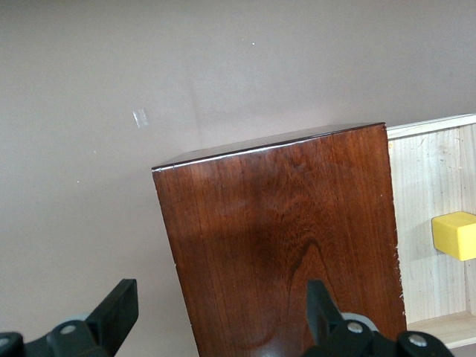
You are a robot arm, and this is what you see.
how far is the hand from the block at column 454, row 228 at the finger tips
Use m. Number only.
0.378
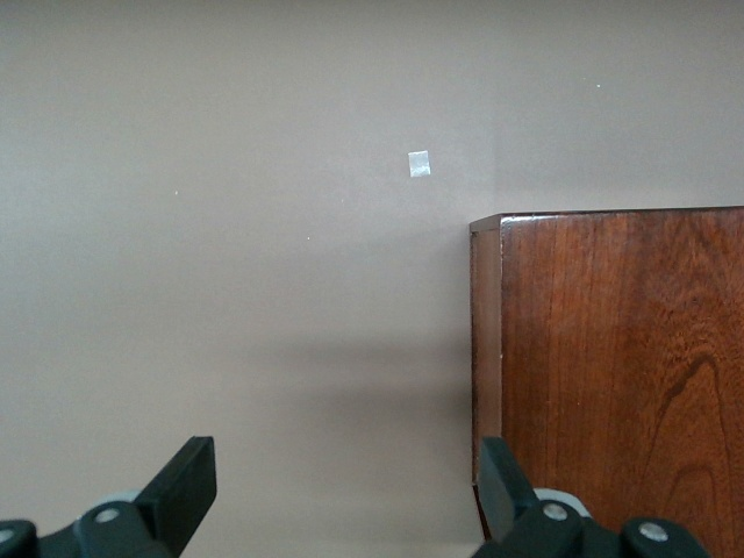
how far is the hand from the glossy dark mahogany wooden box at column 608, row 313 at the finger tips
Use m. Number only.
0.269
